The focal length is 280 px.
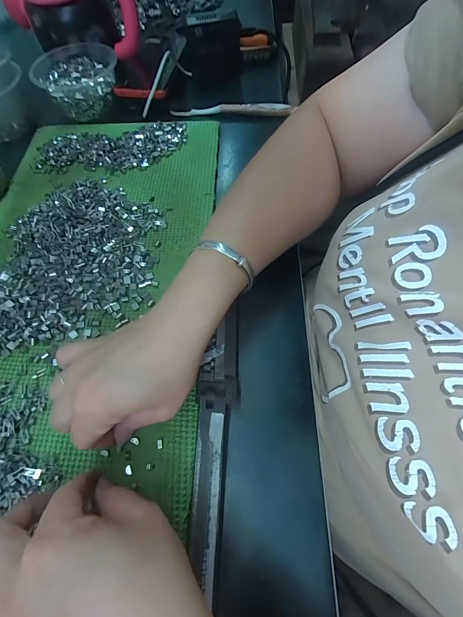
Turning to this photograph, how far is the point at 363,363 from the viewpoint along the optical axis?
153 millimetres

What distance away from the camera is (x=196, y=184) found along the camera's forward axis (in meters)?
0.337

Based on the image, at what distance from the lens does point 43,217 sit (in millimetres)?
296

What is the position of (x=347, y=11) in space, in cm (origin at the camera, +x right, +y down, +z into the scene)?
(16.3, -41.5, 39.6)

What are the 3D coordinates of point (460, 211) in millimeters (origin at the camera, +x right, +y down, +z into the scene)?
(116, -49, 142)

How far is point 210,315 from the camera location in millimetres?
188

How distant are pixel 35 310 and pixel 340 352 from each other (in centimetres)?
26.8

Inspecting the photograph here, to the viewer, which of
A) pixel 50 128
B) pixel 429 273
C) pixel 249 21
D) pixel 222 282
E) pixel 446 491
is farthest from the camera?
pixel 249 21

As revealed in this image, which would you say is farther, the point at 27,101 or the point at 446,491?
the point at 27,101

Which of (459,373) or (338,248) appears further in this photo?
(338,248)

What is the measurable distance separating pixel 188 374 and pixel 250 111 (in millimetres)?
394

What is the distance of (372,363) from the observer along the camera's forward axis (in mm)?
151

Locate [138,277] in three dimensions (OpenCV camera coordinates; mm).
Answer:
(-92, -30, 277)

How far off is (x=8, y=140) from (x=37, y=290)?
0.304m

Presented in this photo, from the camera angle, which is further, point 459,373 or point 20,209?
point 20,209

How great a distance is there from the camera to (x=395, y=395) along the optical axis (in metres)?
0.138

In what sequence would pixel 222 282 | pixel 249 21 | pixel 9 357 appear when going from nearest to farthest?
pixel 222 282, pixel 9 357, pixel 249 21

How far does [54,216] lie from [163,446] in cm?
25.7

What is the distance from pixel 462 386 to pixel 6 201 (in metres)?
0.470

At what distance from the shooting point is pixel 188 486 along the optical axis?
0.200 meters

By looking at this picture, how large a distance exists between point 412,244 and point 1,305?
336 millimetres

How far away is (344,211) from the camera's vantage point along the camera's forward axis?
0.240m

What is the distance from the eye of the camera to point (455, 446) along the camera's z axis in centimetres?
11.6
